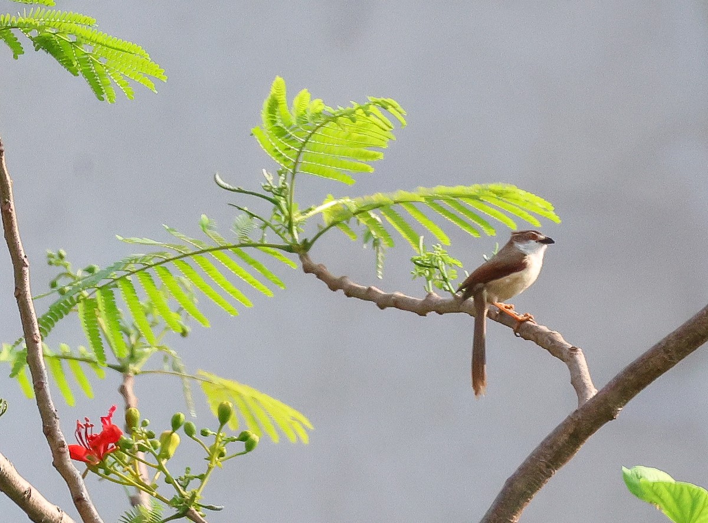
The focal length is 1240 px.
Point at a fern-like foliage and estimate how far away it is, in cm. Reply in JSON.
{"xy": [164, 287], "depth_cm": 135.6}
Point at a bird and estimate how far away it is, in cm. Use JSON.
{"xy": [501, 290], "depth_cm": 140.8}
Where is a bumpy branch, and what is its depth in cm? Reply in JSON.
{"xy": [466, 308], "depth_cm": 124.4}
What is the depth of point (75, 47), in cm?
109.6
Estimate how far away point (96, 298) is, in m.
1.27
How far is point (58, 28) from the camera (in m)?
1.08
